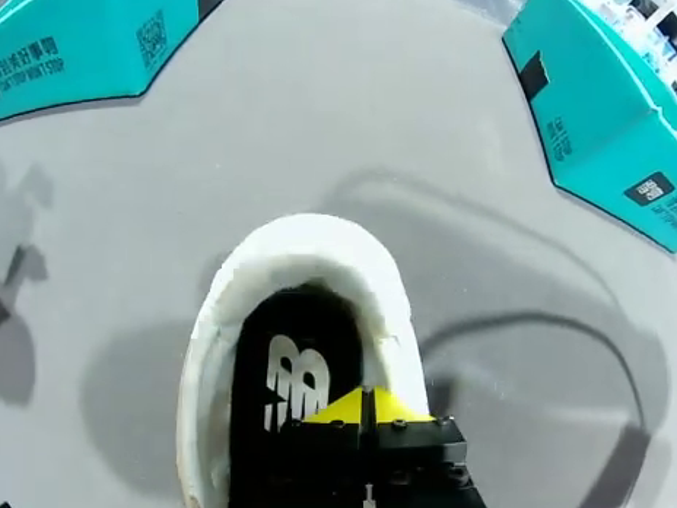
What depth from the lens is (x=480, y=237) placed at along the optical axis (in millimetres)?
214

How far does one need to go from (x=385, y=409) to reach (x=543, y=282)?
20.1 centimetres

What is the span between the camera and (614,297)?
8.92 inches

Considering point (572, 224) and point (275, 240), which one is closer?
point (275, 240)

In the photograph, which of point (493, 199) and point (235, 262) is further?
point (493, 199)

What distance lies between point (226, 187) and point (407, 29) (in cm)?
29.4

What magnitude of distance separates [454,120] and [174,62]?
0.275m

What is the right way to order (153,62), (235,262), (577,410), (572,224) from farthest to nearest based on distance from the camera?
(572,224) > (153,62) > (577,410) > (235,262)

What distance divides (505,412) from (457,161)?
0.654 ft

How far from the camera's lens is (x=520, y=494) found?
0.152m

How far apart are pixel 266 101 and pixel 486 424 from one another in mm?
291

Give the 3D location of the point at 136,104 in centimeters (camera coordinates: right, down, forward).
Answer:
(-18.0, -13.5, 20.7)

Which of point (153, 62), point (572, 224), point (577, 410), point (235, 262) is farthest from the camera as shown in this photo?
point (572, 224)

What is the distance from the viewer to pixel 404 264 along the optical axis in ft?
0.646

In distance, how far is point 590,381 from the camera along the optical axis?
0.191m

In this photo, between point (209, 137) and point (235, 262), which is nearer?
point (235, 262)

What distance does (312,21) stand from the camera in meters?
0.275

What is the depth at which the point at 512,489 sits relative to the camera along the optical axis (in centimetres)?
15.3

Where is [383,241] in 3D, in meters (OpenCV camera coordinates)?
(0.029, -0.008, 0.199)

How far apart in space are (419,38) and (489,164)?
19.0cm

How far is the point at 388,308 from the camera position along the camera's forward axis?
10.5 cm

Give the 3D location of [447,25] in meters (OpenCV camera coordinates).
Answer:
(0.140, -0.323, 0.326)

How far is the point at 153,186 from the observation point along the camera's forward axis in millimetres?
187
